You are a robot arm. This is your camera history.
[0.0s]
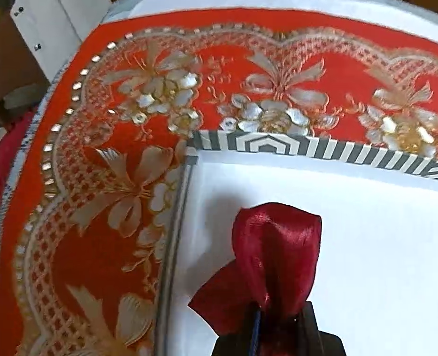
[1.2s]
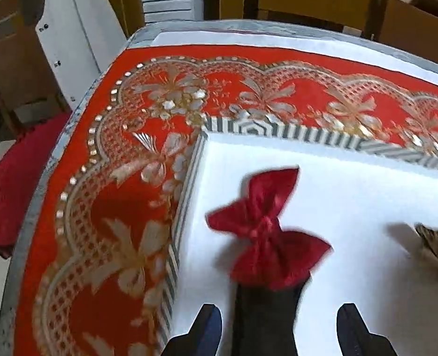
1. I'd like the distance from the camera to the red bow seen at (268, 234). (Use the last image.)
approx. 195 millimeters
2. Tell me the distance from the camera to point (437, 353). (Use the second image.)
approx. 157 millimeters
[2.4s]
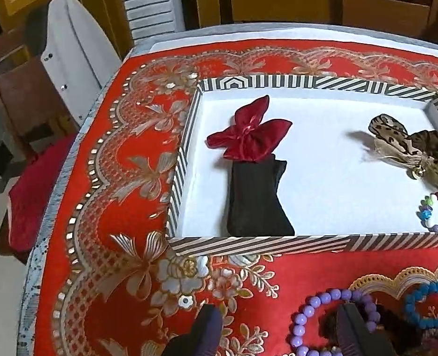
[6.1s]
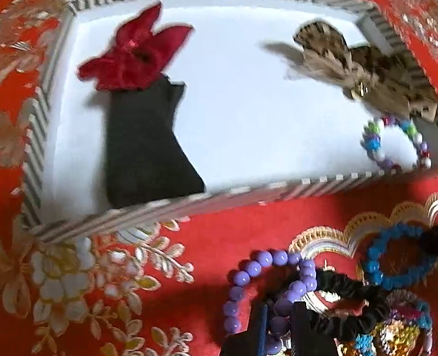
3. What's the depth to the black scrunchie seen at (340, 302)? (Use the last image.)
approx. 159 millimeters
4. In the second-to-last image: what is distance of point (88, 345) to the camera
approx. 208 millimeters
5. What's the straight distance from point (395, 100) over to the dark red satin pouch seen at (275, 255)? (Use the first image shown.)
approx. 189 millimeters
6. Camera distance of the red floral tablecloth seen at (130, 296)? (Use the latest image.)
approx. 150 millimeters
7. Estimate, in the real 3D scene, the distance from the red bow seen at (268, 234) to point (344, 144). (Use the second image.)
approx. 127 millimeters
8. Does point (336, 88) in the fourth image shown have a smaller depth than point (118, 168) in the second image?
yes
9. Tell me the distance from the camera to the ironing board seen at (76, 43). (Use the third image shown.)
approx. 726 millimeters
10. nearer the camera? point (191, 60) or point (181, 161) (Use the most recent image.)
point (181, 161)
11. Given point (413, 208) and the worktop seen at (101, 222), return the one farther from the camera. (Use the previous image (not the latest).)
the worktop seen at (101, 222)
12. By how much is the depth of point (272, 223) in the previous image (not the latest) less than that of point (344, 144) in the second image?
38 millimeters
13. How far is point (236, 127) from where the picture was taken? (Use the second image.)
approx. 267 millimeters
